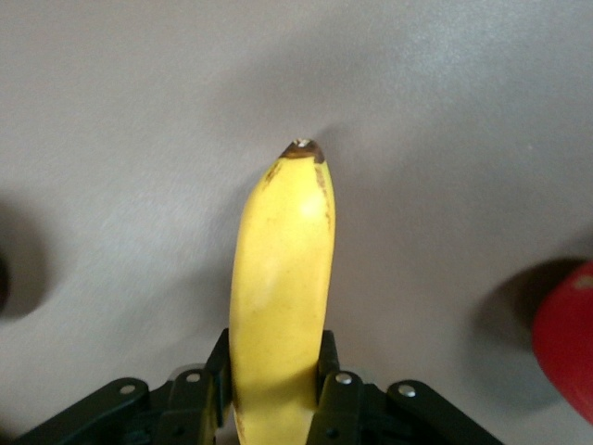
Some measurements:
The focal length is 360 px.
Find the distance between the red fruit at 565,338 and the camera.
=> roughly 0.143 meters
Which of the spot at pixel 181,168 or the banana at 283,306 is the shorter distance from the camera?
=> the banana at 283,306
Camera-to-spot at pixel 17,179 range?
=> roughly 0.163 meters
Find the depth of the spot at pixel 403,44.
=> roughly 0.158 meters
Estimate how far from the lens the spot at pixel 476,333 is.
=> roughly 0.184 meters
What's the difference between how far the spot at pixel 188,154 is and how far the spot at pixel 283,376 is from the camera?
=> roughly 0.033 meters
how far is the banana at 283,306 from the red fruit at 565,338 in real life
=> roughly 0.115 meters
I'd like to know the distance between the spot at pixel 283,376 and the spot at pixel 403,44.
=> roughly 0.148 meters
